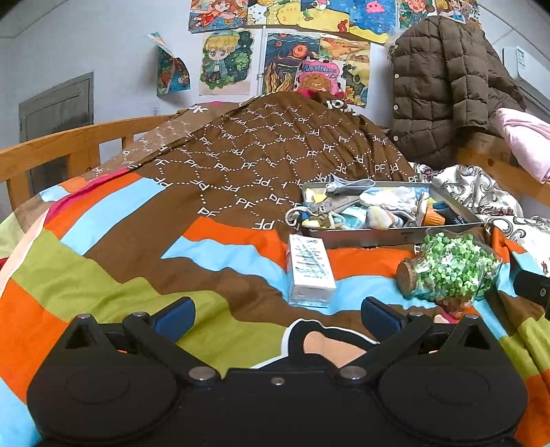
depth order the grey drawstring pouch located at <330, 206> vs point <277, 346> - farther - the grey drawstring pouch located at <330, 206>
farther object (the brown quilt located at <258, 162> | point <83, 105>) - point <83, 105>
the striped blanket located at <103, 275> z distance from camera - 22.6 cm
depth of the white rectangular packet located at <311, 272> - 32.0 cm
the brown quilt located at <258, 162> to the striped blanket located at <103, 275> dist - 47.3 cm
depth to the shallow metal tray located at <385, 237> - 41.3 cm
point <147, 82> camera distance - 110.1 cm
